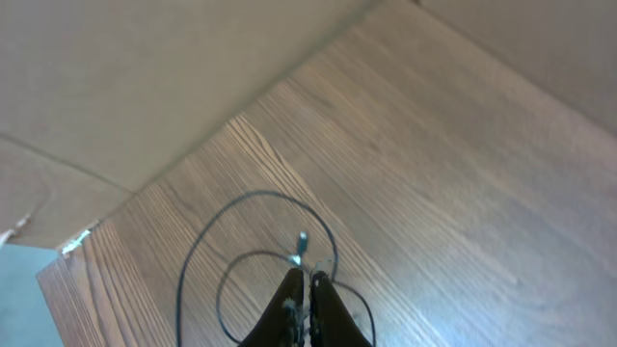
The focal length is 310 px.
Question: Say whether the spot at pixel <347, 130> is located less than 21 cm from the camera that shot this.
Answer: No.

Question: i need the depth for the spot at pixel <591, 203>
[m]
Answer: Its depth is about 0.420 m.

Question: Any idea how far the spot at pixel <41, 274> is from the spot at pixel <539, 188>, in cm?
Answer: The distance is about 76.9 cm.

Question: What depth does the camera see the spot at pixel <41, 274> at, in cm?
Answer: Depth: 49.9 cm.

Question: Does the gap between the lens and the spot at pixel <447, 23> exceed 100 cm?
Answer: No.

